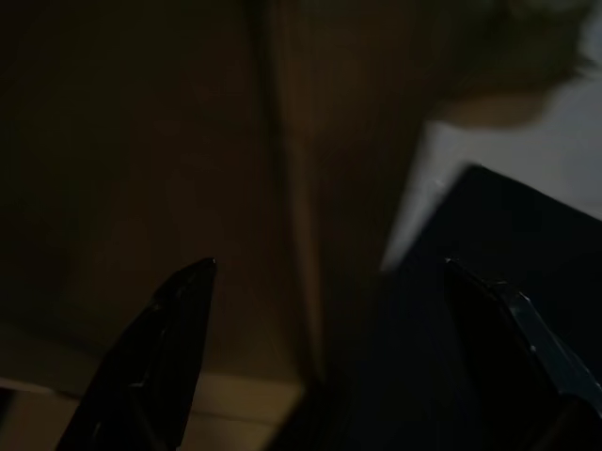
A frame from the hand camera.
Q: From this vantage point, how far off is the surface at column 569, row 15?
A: 82.4 centimetres.
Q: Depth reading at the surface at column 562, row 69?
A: 92.4 centimetres.
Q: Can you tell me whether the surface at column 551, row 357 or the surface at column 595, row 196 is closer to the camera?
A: The surface at column 551, row 357.
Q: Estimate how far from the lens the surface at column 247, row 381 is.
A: 80.1 centimetres.
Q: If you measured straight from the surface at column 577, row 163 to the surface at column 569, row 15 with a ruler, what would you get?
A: 32.6 centimetres.
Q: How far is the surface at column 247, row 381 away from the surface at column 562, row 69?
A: 105.0 centimetres.
